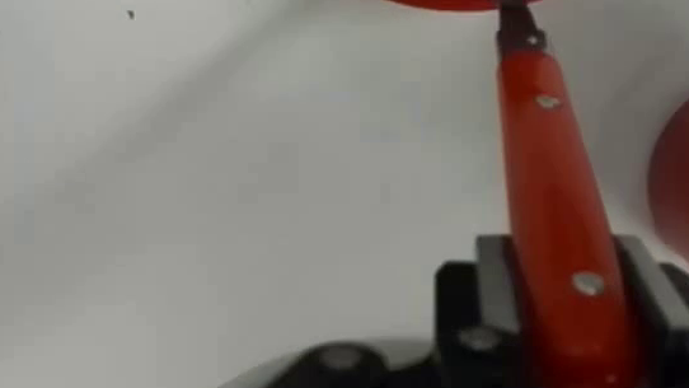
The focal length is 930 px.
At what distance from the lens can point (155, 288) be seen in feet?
1.204

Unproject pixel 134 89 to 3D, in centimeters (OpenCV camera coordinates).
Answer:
(-7.8, -3.9, 35.1)

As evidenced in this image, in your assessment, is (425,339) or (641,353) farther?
(425,339)

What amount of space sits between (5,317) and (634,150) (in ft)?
0.832

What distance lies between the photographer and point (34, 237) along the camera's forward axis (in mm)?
361

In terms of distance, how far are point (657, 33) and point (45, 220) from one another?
0.244 m

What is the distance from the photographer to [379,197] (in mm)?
363

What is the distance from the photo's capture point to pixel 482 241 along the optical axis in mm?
165

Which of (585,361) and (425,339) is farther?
(425,339)

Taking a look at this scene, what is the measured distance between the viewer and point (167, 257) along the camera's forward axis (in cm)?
36.4

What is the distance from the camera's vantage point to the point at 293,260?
0.366 m

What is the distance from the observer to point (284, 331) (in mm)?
372

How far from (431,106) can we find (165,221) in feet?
0.365

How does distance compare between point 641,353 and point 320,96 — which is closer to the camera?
point 641,353

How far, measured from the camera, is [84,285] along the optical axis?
36.6 centimetres

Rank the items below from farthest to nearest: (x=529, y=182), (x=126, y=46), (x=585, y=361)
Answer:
(x=126, y=46), (x=529, y=182), (x=585, y=361)

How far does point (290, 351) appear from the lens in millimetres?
374

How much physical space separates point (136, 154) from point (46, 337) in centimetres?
8.2

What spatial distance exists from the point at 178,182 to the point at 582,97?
159 mm

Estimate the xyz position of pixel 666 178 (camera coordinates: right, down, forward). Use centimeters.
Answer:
(11.8, -0.6, 33.7)

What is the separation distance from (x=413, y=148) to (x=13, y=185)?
0.499 ft

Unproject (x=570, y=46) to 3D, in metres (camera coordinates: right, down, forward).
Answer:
(0.086, -0.056, 0.353)

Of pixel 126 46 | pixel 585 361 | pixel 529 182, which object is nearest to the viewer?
pixel 585 361
